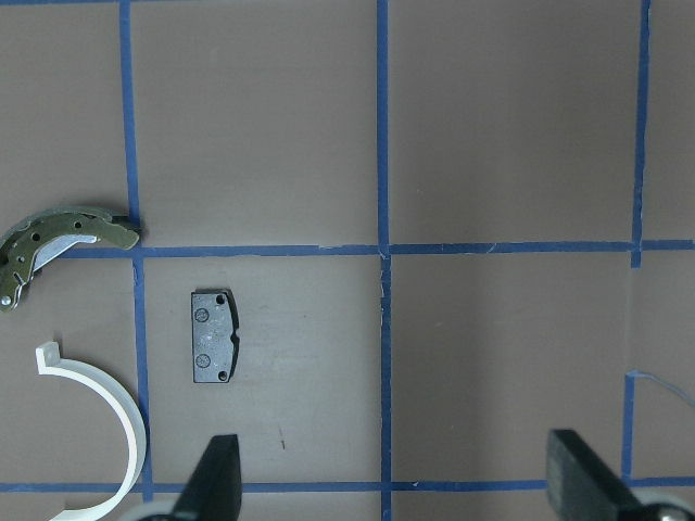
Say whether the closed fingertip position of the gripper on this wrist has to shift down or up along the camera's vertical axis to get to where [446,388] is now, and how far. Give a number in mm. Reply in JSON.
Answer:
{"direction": "down", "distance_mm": 67}

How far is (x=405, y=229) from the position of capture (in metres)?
0.48

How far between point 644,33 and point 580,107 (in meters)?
0.09

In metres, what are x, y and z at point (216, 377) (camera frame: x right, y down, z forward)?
(-0.129, 0.111, 0.487)

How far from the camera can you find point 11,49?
46.9 centimetres

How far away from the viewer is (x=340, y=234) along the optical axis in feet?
1.59

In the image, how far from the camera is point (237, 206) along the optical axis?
0.48 meters

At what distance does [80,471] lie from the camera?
50.7 centimetres

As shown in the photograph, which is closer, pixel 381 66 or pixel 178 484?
pixel 381 66

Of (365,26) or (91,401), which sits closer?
(365,26)

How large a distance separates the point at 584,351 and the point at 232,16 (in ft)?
1.52

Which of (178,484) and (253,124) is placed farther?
(178,484)

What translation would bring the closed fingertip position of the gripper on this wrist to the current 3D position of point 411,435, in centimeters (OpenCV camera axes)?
(4.8, 11.5, 34.2)

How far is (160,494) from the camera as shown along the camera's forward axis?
0.51 meters

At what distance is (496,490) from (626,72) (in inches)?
16.66

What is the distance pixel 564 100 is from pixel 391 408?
1.109 feet

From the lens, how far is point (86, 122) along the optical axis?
47.5cm

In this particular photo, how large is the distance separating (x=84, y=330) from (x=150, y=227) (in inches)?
4.81

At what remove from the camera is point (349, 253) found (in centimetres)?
48.5

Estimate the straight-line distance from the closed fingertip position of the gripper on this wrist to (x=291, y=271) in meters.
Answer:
0.34

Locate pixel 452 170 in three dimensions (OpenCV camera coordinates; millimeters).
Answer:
(97, -87, 478)

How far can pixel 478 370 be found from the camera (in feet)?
1.63

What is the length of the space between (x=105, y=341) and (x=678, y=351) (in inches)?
22.11

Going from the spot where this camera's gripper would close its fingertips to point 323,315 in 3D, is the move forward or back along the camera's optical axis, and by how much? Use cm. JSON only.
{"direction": "forward", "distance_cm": 33.1}

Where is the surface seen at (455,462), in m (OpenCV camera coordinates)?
(0.105, 0.201, 0.504)
